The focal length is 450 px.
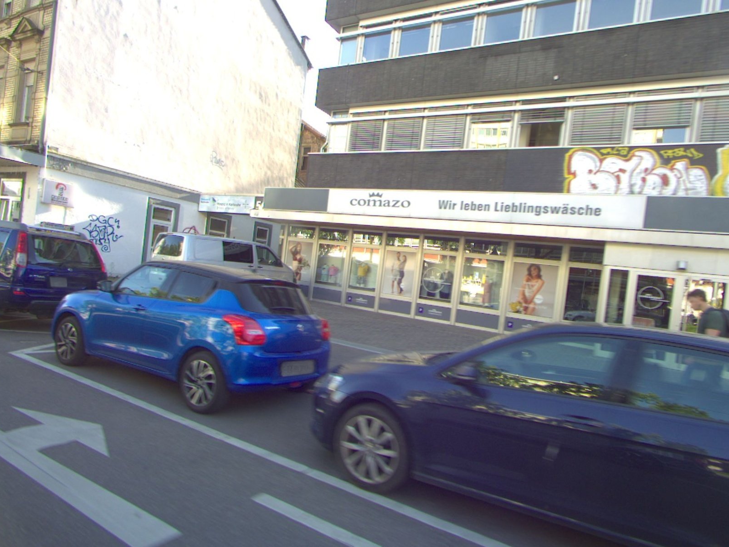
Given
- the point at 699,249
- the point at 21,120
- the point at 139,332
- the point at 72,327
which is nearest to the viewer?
the point at 139,332

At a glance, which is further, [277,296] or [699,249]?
[699,249]

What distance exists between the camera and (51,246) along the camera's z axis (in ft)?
25.6

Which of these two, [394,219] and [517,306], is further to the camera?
[394,219]

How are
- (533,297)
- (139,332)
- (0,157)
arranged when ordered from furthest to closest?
(0,157)
(533,297)
(139,332)

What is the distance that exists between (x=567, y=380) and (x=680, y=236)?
311 inches

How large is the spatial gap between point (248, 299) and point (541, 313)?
33.2ft

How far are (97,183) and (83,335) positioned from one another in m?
13.8

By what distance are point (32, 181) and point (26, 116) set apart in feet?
9.89

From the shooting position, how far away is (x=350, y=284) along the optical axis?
663 inches

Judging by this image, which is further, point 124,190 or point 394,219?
point 124,190

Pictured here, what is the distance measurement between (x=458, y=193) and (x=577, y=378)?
9.36m

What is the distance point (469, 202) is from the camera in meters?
12.7

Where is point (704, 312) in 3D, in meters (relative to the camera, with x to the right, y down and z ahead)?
(4.63, 0.51, 5.84)

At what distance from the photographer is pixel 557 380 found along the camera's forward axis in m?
4.12

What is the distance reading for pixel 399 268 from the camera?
1528 cm

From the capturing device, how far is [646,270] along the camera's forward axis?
1022 cm

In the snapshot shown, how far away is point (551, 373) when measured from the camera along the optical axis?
4.10m

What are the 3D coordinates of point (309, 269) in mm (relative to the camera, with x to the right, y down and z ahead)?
(-2082, -151, 17385)

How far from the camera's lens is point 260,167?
940 inches

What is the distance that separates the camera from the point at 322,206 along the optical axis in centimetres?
1543

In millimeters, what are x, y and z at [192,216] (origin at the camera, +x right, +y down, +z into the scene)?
(-7660, -2440, 20770)

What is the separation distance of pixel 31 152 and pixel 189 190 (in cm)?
571
